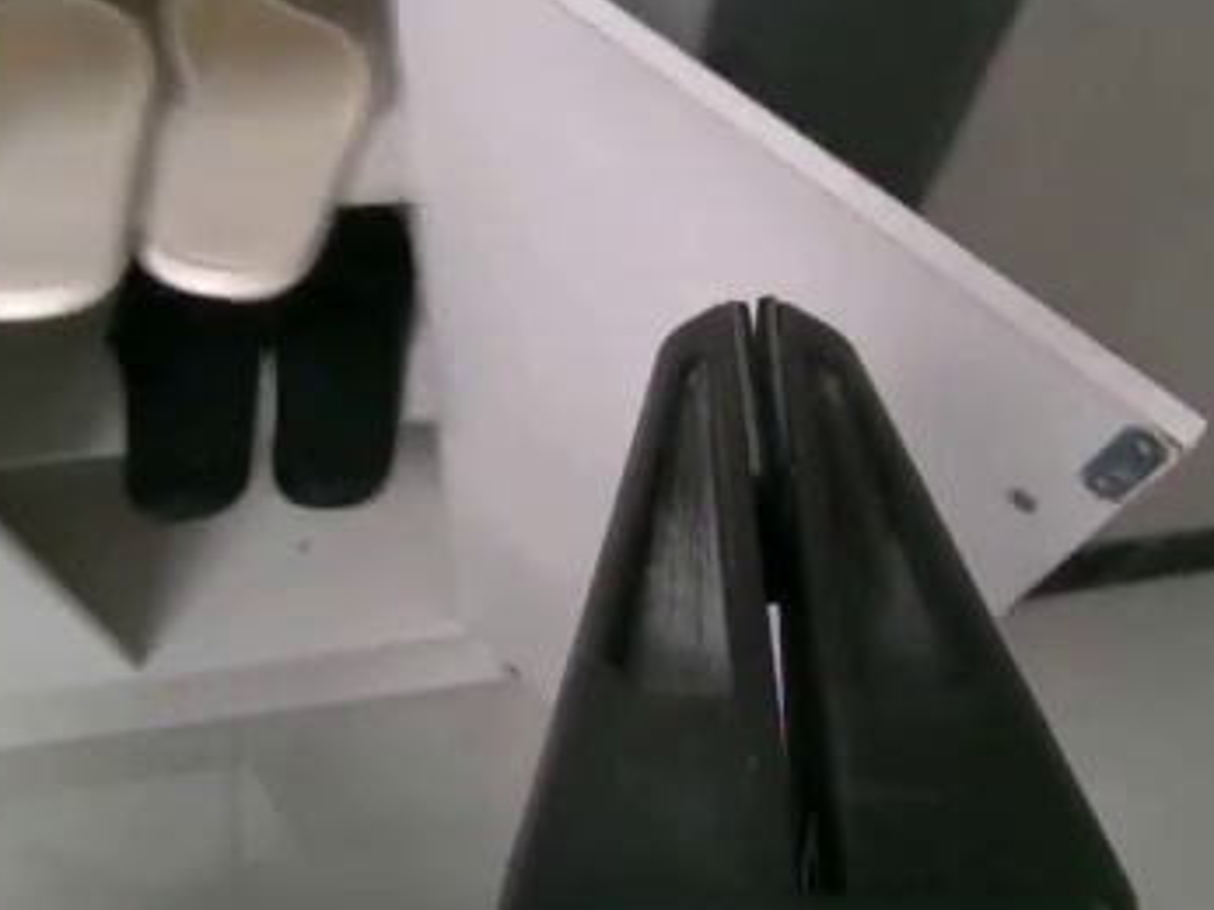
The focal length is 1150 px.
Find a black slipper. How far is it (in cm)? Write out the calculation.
Pixel: (355, 376)
Opposite edges: (278, 357), (404, 357)
Apparent span = 404 - 278 = 126 px
Actual span ≈ 8.4 cm
Depth = focal length * actual span / apparent span = 1150 * 8.4 / 126 = 76.7 cm
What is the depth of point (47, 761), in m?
1.062
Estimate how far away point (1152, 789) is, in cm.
114.4
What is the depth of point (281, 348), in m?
0.773
